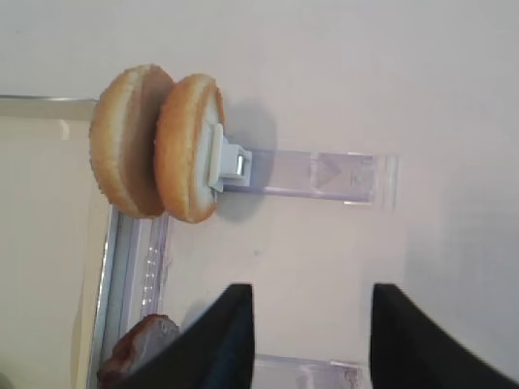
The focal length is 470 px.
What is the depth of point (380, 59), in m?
0.347
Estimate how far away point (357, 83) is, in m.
0.348
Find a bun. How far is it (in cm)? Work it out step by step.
Pixel: (123, 125)
Opposite edges: (122, 210), (135, 67)
Span in the image = √((135 - 122)² + (210 - 67)²) = 144 px
Physical span ≈ 8.2 cm
Depth = focal length · physical span / span in the image = 470 · 8.2 / 144 = 26.8 cm
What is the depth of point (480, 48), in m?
0.339
